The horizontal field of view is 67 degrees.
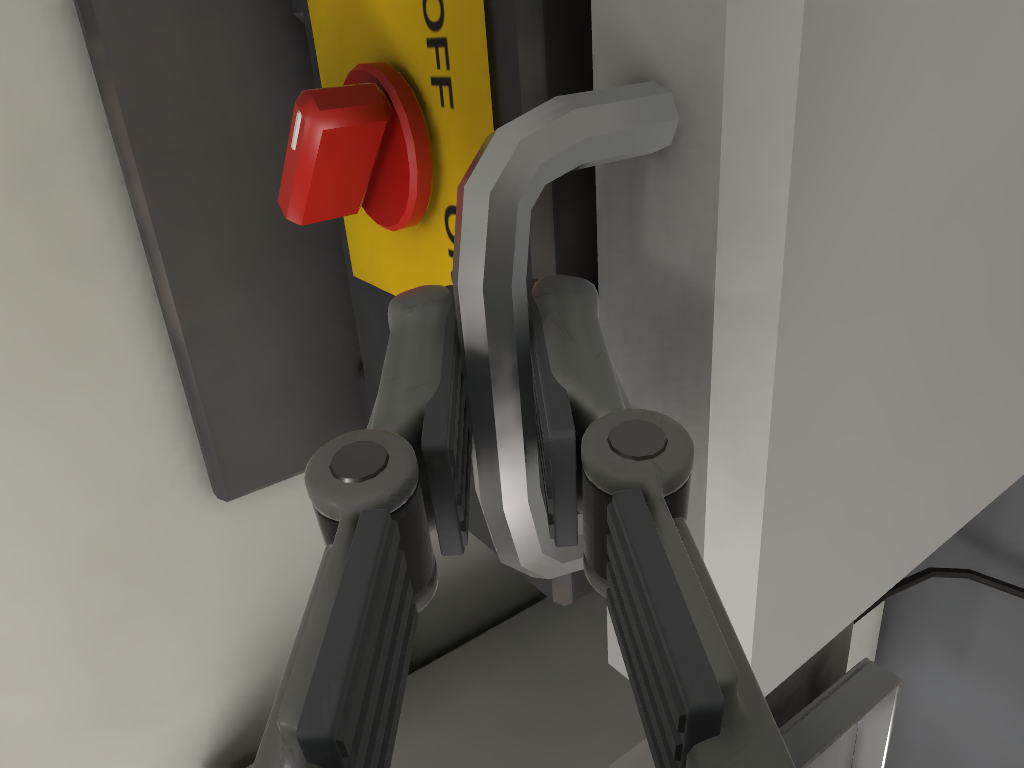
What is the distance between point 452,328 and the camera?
0.129 meters

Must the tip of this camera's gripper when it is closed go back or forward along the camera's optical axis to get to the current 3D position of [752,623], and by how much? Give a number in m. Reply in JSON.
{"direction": "forward", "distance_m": 0.031}

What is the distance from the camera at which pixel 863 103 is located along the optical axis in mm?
133

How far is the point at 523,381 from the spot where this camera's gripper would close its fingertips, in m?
0.009

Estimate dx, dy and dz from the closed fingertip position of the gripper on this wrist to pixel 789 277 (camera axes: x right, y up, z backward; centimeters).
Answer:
(5.1, 1.8, 0.1)

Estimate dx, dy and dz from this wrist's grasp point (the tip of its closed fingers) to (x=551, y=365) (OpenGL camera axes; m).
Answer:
(0.008, 0.002, 0.018)

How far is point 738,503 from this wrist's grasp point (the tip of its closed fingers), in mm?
57

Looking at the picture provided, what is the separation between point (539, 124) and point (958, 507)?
0.606 feet

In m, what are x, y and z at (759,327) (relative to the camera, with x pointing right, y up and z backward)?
(0.045, 0.010, -0.139)

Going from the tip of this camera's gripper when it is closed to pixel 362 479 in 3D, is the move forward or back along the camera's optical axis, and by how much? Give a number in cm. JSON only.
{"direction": "back", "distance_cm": 3.7}

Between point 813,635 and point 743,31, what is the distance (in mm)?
142

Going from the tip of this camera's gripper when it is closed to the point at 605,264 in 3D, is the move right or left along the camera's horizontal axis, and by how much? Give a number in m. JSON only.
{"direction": "right", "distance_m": 0.021}

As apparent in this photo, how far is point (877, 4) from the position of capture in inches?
5.01

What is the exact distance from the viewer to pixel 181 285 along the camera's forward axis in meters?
0.255

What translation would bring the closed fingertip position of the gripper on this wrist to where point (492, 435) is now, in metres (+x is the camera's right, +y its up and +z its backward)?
(-0.001, -0.009, 0.006)

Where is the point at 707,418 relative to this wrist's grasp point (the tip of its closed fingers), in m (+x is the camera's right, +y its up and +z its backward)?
(0.040, -0.007, -0.012)

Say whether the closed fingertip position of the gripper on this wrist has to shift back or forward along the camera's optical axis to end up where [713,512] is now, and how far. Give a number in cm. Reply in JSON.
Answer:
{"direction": "forward", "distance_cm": 2.0}

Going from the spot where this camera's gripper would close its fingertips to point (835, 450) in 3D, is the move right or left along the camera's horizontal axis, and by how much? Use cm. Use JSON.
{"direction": "right", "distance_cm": 7.2}

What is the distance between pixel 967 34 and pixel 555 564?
0.423 ft

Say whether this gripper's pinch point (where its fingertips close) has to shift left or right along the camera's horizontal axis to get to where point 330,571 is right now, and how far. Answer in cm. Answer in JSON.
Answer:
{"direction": "left", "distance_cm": 1.9}
